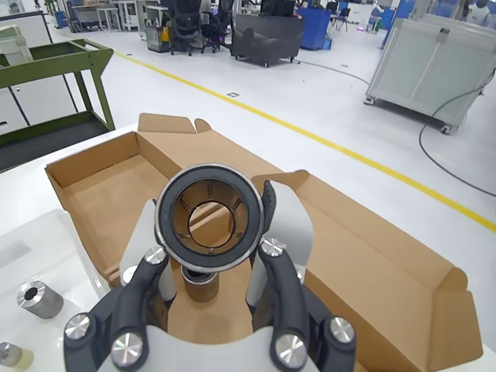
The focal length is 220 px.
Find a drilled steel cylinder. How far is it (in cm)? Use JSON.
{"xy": [39, 299], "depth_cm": 28.1}
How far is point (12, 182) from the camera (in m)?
0.51
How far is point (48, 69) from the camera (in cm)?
67.6
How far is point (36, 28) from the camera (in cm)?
124.0
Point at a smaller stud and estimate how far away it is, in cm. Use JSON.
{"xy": [8, 355], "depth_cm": 24.0}
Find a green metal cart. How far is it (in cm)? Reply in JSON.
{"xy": [56, 66], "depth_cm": 68.7}
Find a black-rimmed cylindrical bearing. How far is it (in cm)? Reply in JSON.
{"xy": [209, 217], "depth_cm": 35.6}
